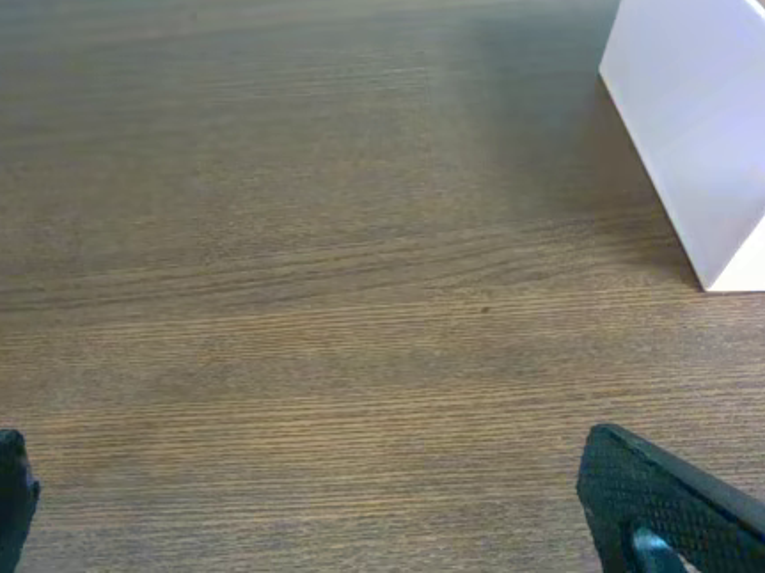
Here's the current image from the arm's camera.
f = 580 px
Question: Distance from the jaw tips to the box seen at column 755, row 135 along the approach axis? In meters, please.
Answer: 0.157 meters

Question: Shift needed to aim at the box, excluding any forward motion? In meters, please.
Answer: 0.178 meters right / 0.014 meters up

